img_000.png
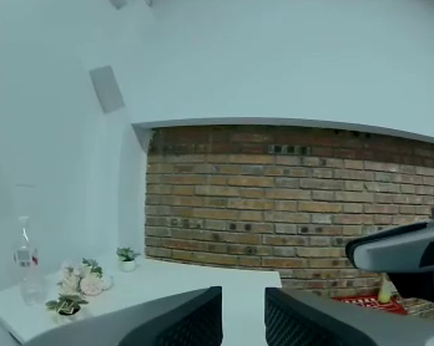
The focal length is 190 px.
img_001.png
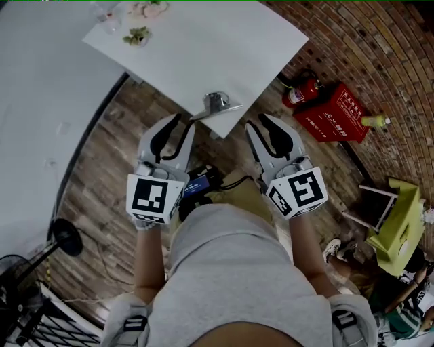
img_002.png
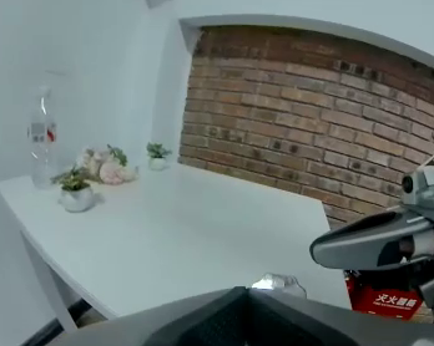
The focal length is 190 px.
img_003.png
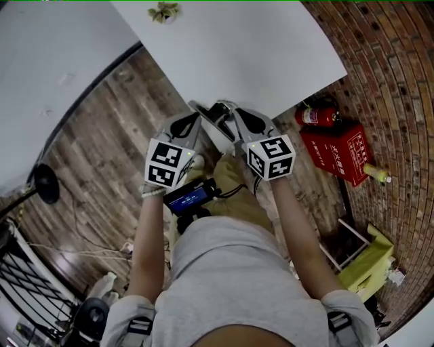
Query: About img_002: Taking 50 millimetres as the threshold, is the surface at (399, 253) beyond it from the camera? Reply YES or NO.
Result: YES
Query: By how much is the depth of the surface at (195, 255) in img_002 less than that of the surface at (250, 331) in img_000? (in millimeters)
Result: 68
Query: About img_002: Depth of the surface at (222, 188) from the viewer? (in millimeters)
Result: 561
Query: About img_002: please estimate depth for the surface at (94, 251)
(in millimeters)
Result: 221
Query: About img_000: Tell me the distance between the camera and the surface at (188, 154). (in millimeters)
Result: 1009
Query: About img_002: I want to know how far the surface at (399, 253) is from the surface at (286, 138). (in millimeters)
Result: 750
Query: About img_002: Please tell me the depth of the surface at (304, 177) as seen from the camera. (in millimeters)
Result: 779
